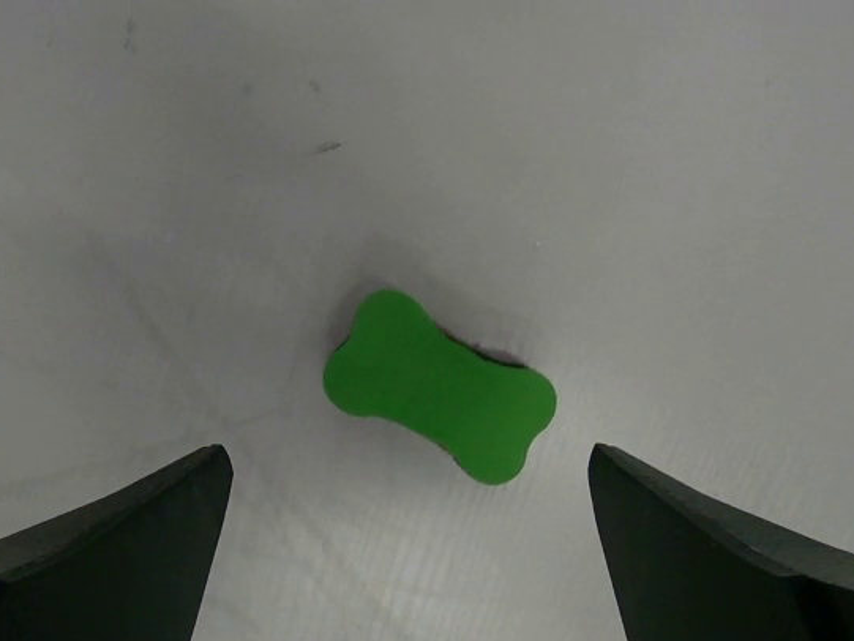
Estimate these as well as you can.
How far is it, along the gripper's heading, from the fingertips to the green eraser located at (398,370)?
[A] 2.2cm [B] 4.3cm

[B]

Compute the lateral displacement of the green eraser located at (398,370) from the center of the fingertips.

0.3cm to the left.

